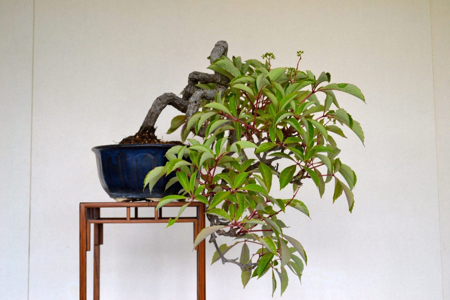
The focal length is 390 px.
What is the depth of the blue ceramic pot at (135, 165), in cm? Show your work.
Edge pixels: (97, 173), (175, 171)
True size ≈ 22.5 cm
Size in the image = √((175 − 97)² + (173 − 171)²) = 78 px
Distance = focal length × true size ÷ size in the image = 390 × 22.5 ÷ 78 = 112.5 cm
